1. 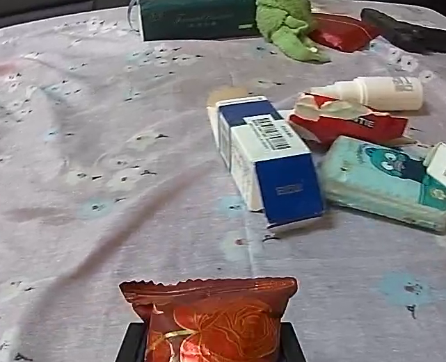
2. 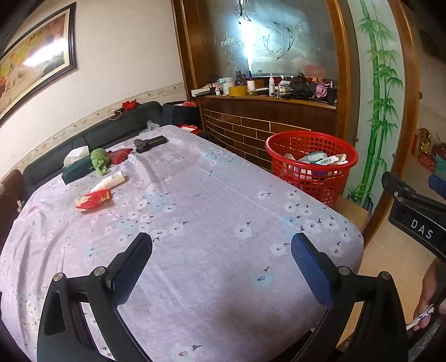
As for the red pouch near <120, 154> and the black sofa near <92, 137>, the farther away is the black sofa.
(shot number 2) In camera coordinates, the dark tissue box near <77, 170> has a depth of 17 inches.
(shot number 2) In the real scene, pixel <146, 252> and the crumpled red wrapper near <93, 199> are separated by 11 inches, point to point.
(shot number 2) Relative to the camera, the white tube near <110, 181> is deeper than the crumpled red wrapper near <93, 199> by 3 inches.
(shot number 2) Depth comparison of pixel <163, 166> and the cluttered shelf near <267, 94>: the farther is the cluttered shelf near <267, 94>.
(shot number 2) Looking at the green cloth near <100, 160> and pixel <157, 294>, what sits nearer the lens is pixel <157, 294>.
